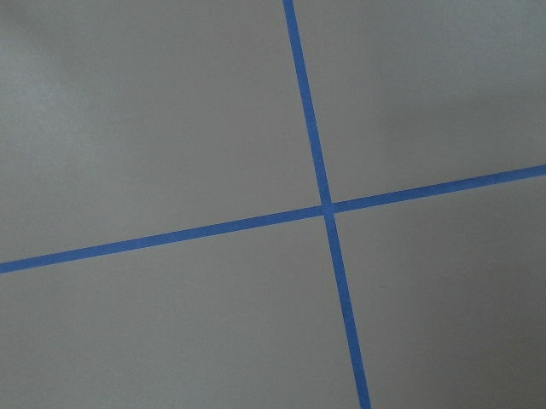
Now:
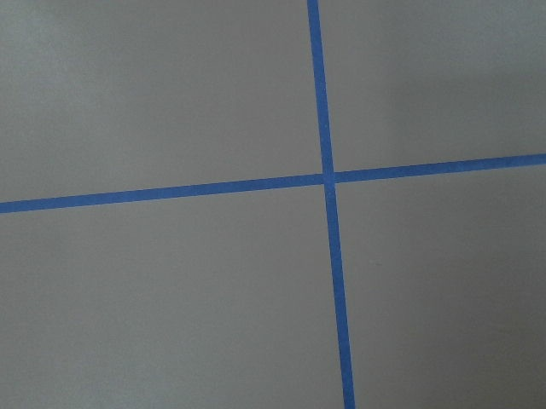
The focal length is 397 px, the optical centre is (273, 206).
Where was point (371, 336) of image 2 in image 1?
[384, 359]
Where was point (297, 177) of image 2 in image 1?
[297, 211]
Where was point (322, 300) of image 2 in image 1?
[333, 327]
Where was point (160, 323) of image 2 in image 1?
[178, 364]
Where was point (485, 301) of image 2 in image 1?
[491, 314]
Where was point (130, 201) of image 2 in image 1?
[140, 248]
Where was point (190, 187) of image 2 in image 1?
[197, 229]
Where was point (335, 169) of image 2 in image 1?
[333, 200]
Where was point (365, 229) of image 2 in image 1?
[367, 255]
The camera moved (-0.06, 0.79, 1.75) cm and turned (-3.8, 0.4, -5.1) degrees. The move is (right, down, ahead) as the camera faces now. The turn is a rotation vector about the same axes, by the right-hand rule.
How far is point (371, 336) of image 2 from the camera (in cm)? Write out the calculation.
In image 1: (384, 359)
Lens distortion: small
Corrected for the turn = (384, 359) rotated by (3.8, -0.4, 5.1) degrees = (366, 338)
Disparity in x = 366 − 371 = -5 px, too small to triangulate
Depth by eye ≈ 35.9 cm
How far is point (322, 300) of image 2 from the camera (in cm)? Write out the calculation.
In image 1: (333, 327)
Lens distortion: small
Corrected for the turn = (333, 327) rotated by (3.8, -0.4, 5.1) degrees = (319, 303)
Disparity in x = 319 − 322 = -3 px, too small to triangulate
Depth by eye ≈ 36.0 cm
